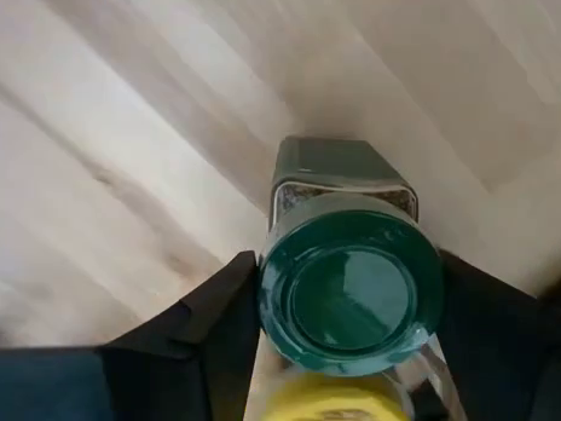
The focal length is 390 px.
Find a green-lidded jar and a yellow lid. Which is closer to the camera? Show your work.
Green-lidded jar: pixel (351, 264), depth ≈ 8.7 cm
Yellow lid: pixel (317, 397), depth ≈ 11.1 cm
Depths: 8.7 < 11.1
Closer: green-lidded jar
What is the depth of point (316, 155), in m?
0.150
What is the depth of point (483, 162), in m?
0.199
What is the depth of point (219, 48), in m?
0.178
